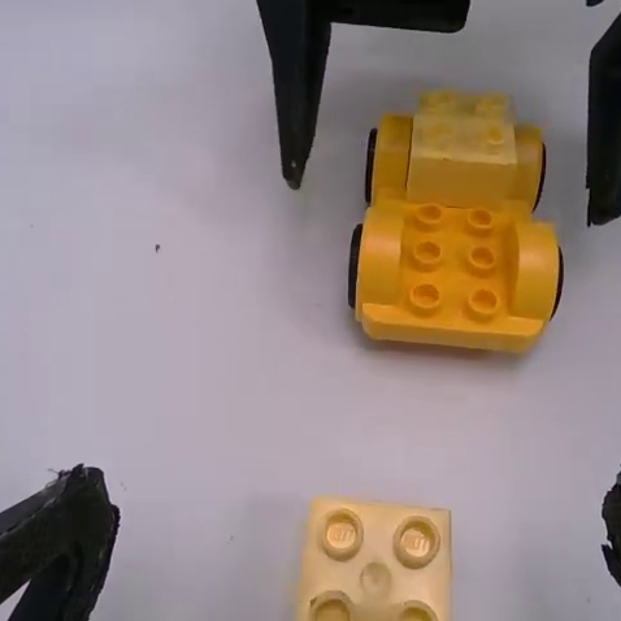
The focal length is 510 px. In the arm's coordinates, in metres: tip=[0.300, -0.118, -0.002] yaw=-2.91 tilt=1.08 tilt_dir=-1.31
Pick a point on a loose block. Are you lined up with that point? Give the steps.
Loose block: at (377, 565)
Spot straight below the gripper: (361, 527)
Gap right in the image ≈ 0.003 m
Gap up in the image ≈ -0.008 m
Image right, in the arm's axes = (cos(yaw), sin(yaw)) = (cos(-2.91), sin(-2.91)) = (-0.973, -0.230)
Image up, in the arm's axes = (-sin(yaw), cos(yaw)) = (0.230, -0.973)
Move = gap right × image right + gap up × image up = 0.003 × (-0.973, -0.230) + (-0.008) × (0.230, -0.973) = (-0.005, 0.007) m
Goal = tip + move = (0.300, -0.118) + (-0.005, 0.007) = (0.295, -0.111) m
Length of the move = √((-0.005)² + 0.007²) = 0.009 m
Lined up (within 0.02 m)? 0.009 < 0.02, so yes
